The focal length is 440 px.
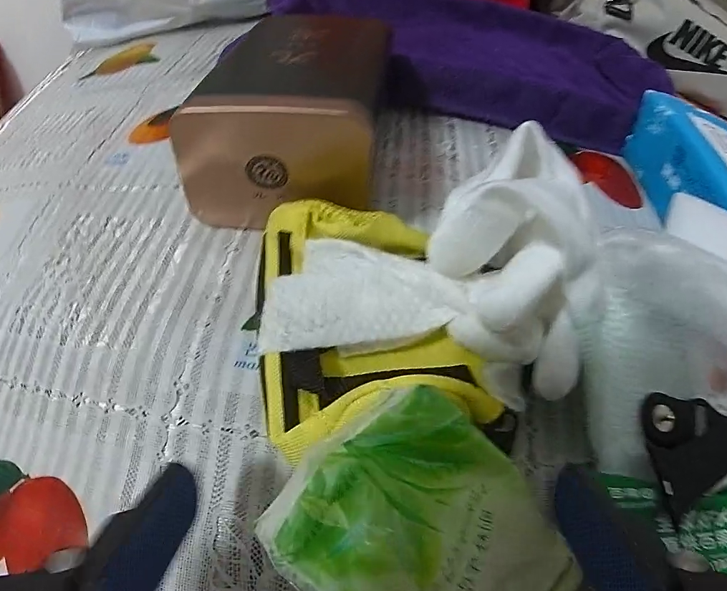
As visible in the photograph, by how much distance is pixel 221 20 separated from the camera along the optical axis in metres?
0.370

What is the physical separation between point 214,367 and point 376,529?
0.090 m

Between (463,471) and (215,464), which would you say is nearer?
(463,471)

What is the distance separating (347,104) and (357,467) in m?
0.121

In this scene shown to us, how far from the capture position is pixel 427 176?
8.74 inches

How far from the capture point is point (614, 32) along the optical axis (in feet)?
1.163

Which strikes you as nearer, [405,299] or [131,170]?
[405,299]

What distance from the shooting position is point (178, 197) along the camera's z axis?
0.204 metres

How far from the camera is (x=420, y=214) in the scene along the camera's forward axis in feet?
0.669

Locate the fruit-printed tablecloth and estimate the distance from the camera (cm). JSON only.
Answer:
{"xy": [46, 305], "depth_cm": 16.1}

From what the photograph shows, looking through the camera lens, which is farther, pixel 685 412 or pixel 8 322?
pixel 8 322

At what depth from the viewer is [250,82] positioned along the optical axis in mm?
156

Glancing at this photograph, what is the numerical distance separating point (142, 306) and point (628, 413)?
0.615ft

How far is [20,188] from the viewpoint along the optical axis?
214mm

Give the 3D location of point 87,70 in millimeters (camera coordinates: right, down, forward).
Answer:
(-263, -224, 321)

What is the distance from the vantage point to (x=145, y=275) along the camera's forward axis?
173mm

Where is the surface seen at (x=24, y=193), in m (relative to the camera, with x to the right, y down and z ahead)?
(-0.211, -0.071, 0.210)

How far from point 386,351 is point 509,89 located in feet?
0.636
